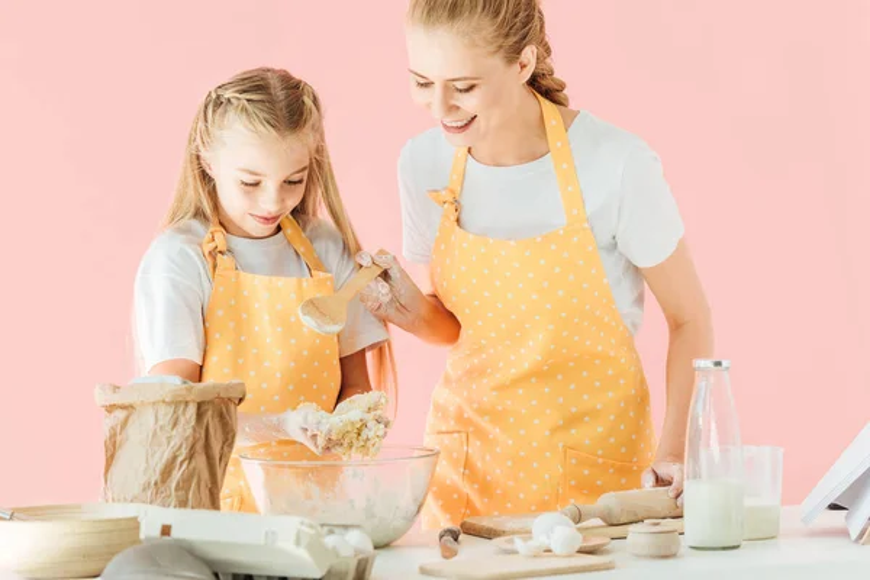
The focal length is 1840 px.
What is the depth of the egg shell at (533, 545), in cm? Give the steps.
Edge pixels: (513, 544), (548, 549)
True size ≈ 4.5 cm
Size in pixels = √((548 − 513)² + (549 − 544)²) = 35 px
Distance = focal length × true size / size in pixels = 1840 × 4.5 / 35 = 236.6 cm
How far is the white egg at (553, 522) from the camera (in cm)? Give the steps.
Edge pixels: (533, 539), (567, 517)
True size ≈ 5.4 cm
Size in pixels = √((567 − 533)² + (539 − 517)²) = 40 px
Distance = focal length × true size / size in pixels = 1840 × 5.4 / 40 = 248.4 cm
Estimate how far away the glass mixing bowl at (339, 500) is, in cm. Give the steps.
Edge pixels: (240, 464), (437, 457)
True size ≈ 27.0 cm
Size in pixels = √((437 − 240)² + (464 − 457)²) = 197 px
Distance = focal length × true size / size in pixels = 1840 × 27.0 / 197 = 252.2 cm
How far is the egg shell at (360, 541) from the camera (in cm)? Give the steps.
Edge pixels: (348, 530), (372, 552)
True size ≈ 4.0 cm
Size in pixels = √((372 − 348)² + (552 − 530)²) = 33 px
Distance = focal length × true size / size in pixels = 1840 × 4.0 / 33 = 223.0 cm
